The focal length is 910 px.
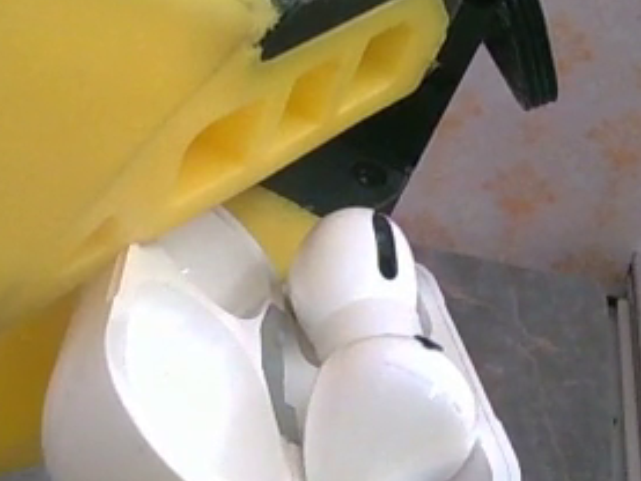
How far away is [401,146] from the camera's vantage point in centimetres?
14.4

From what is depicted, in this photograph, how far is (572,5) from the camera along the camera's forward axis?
0.643 metres

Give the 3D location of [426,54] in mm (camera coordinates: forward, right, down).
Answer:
(102, 12, -21)

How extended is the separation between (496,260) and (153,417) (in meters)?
0.717

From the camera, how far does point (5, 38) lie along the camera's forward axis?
74mm

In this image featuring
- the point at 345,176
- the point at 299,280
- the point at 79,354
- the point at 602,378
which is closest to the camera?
the point at 79,354

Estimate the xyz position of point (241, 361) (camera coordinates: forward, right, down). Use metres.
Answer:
(0.084, -0.007, 0.011)

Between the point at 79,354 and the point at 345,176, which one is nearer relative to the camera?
the point at 79,354

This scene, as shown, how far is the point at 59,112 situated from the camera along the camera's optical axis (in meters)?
0.074

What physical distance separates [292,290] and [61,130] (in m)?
0.030

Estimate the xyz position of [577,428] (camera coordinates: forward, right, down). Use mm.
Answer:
(558, 161, 118)

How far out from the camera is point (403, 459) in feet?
0.241

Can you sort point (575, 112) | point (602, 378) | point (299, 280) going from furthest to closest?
point (575, 112), point (602, 378), point (299, 280)

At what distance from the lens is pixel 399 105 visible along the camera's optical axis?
0.454 feet

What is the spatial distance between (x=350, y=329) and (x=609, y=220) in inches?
26.82

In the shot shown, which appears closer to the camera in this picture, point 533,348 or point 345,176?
point 345,176

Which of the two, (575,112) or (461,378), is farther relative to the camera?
(575,112)

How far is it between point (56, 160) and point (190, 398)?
2.2 cm

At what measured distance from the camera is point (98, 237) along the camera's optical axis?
79mm

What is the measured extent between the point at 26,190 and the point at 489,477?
4.5 centimetres

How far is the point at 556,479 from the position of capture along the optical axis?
0.523 meters

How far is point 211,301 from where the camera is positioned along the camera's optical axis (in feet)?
0.297

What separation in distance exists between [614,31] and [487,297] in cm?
21.5
